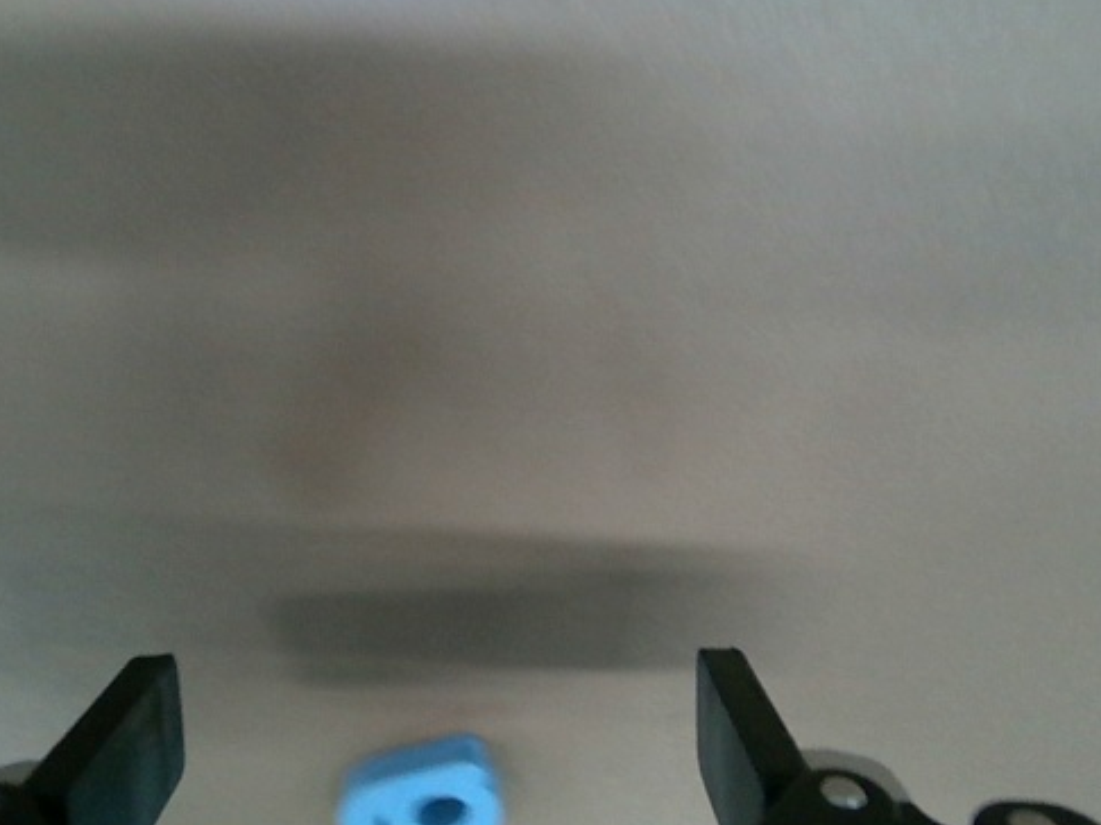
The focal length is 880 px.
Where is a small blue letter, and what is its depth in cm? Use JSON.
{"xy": [427, 801], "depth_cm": 18.1}
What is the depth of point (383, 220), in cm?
14.0
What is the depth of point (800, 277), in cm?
14.5
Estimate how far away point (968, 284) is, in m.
0.146
